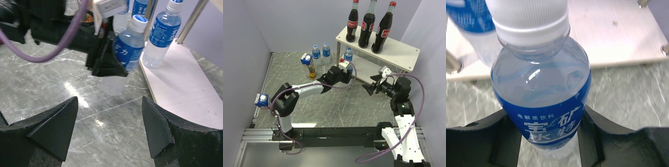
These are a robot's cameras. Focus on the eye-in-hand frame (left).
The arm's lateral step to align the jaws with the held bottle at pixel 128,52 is 3.3 cm right.
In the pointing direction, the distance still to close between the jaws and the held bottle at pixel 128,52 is 14.2 cm.
